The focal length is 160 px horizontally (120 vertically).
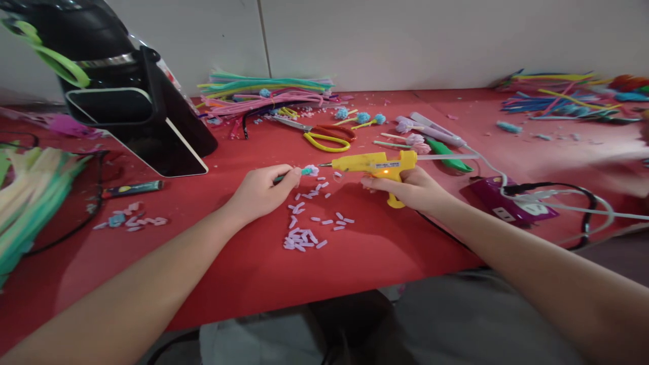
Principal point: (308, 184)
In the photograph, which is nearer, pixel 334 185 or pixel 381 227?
pixel 381 227

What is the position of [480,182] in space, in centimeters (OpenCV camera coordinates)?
(31.5, -0.4, 30.1)

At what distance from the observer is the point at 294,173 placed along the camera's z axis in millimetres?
229

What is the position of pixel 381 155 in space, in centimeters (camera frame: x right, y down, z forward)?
(9.2, -4.8, 20.7)

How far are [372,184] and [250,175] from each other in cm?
16.1

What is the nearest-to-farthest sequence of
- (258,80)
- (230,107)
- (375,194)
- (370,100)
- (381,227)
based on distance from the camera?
(381,227)
(375,194)
(230,107)
(258,80)
(370,100)

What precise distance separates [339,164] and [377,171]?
51mm

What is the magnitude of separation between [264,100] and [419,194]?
0.393 meters

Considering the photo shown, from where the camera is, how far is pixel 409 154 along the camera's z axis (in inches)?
7.71

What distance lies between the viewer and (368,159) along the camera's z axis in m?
0.214

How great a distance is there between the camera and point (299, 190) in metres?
0.276

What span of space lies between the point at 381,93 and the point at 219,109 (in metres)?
0.474

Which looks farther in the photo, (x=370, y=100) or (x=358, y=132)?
(x=370, y=100)

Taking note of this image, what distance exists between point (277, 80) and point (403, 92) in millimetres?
392

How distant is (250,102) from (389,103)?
38.2 cm

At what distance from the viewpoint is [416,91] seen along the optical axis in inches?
20.41

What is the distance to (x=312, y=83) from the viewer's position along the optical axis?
0.413 meters

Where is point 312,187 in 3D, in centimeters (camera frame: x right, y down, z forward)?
(0.5, 0.7, 28.0)

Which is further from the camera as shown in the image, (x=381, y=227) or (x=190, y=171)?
(x=190, y=171)

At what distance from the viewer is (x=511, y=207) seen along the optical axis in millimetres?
250

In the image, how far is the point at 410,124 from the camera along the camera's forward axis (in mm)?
370

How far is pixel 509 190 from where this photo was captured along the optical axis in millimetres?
261

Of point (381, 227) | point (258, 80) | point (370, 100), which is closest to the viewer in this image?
point (381, 227)
